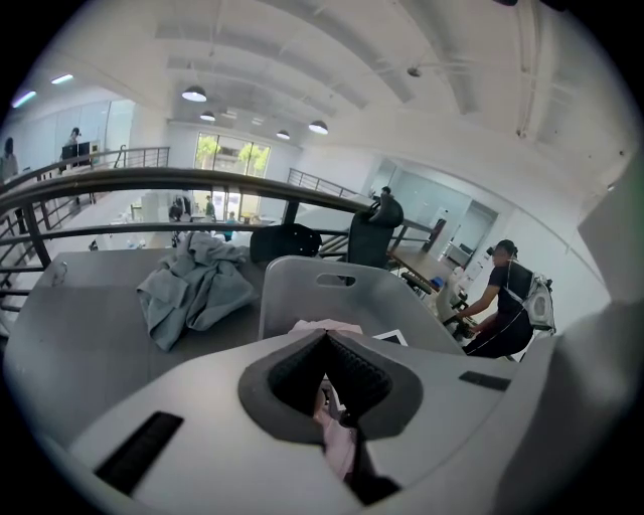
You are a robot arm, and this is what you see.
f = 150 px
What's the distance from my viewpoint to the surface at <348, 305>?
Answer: Around 303 millimeters.
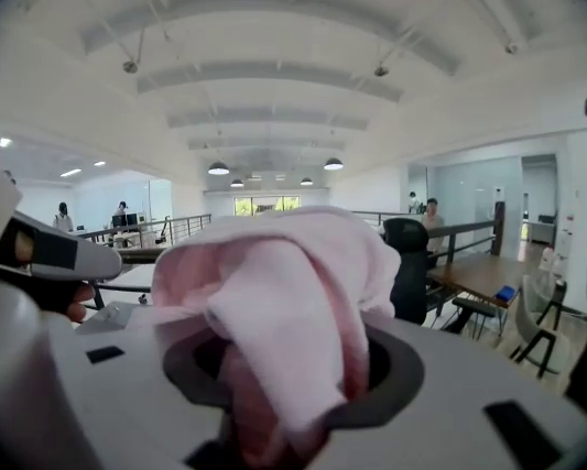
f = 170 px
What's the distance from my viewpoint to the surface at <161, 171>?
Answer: Around 3350 millimeters.
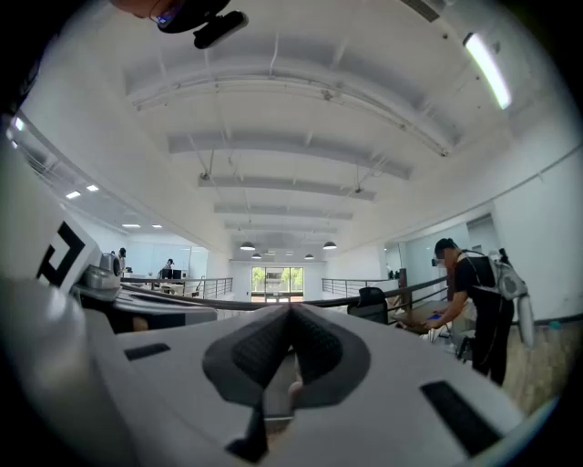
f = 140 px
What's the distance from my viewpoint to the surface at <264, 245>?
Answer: Around 6548 millimeters.
